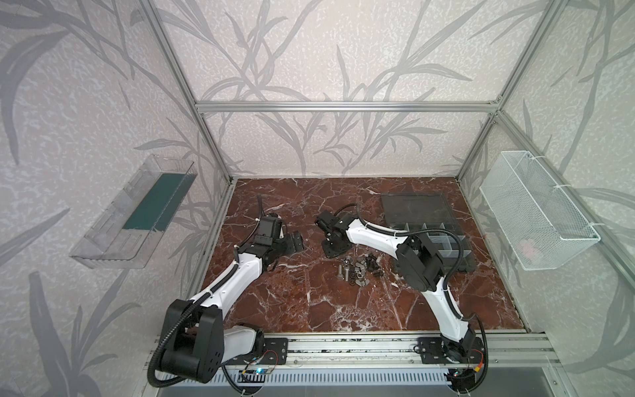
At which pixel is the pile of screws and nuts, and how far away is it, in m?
(357, 271), 0.912 m
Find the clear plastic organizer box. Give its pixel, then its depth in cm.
(410, 212), 110.4 cm
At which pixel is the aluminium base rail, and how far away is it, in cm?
(342, 347), 77.4 cm
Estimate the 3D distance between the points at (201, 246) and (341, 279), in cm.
62.0
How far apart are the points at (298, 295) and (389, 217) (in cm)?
49.7
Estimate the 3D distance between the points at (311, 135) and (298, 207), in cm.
33.2
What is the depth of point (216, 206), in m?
1.18
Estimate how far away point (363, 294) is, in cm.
86.8
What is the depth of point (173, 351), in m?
0.42
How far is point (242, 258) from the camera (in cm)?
58.5
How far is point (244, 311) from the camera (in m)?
0.83
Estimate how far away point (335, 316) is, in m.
0.82
